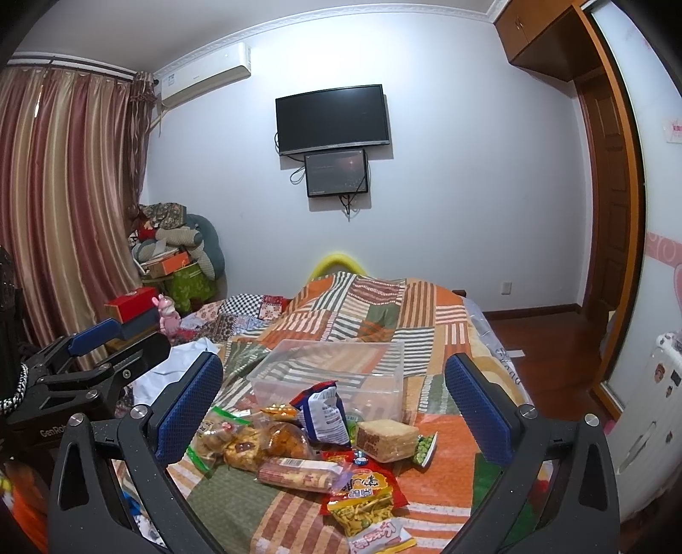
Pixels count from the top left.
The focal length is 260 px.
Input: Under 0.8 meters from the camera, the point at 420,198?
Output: no
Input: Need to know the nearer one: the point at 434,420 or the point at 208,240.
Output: Looks like the point at 434,420.
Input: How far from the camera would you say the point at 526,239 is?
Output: Close to 1.52 meters.
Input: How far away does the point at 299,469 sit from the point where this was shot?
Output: I'd estimate 0.24 meters.
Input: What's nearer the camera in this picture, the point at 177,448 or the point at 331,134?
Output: The point at 177,448 sits closer.
